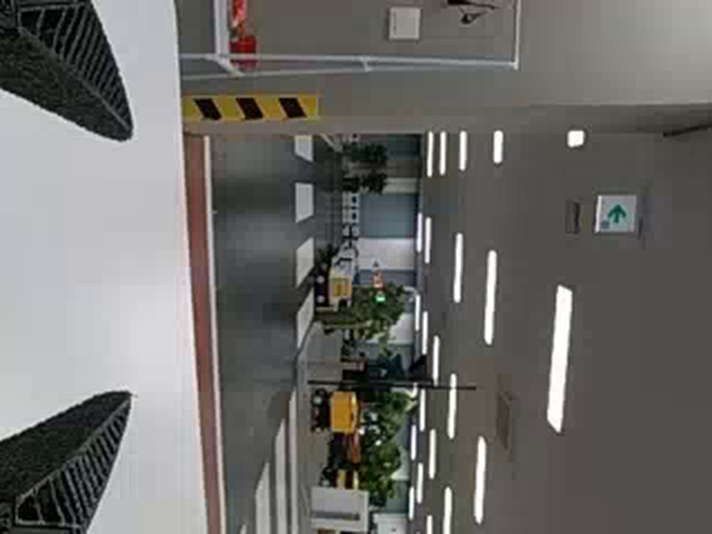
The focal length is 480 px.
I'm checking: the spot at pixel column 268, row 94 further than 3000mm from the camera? No
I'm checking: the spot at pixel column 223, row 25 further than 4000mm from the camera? No
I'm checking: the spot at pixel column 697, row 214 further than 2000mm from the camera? Yes
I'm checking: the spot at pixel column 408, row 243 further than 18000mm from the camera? No
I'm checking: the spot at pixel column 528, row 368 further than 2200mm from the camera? Yes
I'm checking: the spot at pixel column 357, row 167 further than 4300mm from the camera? Yes
